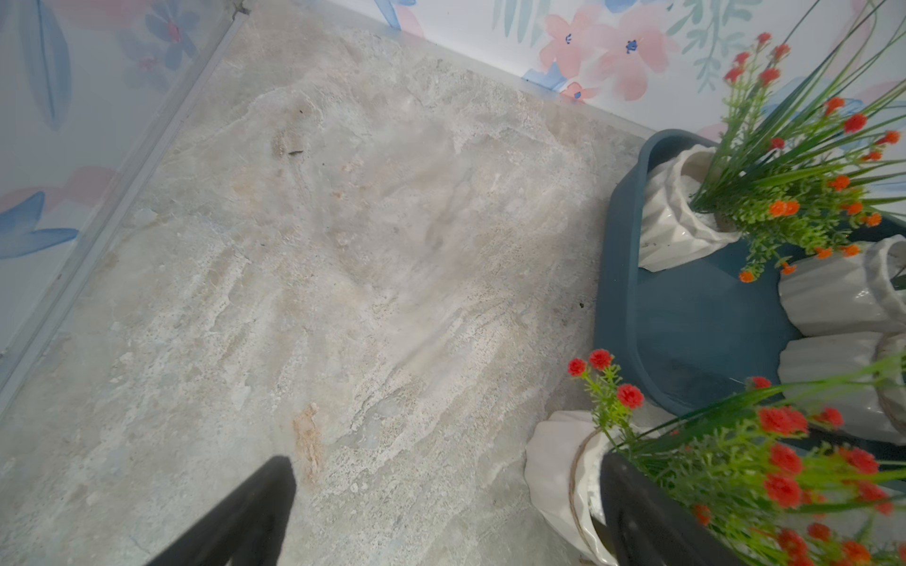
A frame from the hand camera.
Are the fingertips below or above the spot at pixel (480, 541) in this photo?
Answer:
above
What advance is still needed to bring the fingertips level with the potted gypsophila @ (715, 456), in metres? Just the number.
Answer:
0.027
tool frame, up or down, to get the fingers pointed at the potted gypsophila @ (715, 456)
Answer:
down
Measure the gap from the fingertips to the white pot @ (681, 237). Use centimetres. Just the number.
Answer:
29.0
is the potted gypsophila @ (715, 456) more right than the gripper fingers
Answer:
yep
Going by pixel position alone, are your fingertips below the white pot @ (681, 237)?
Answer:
yep
